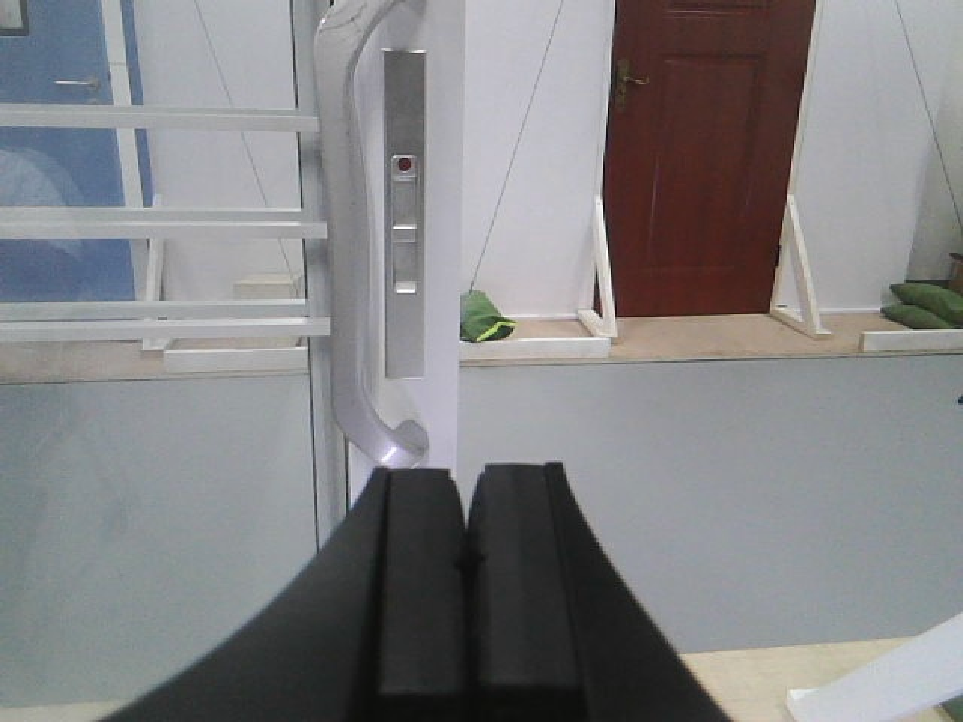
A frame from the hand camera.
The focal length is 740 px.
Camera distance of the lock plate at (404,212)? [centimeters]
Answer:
48.5
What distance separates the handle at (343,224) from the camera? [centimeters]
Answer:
46.9
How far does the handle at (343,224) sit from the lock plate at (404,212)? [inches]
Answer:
1.6
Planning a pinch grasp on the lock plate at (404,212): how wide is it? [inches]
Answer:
1.0
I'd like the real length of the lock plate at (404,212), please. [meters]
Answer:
0.213
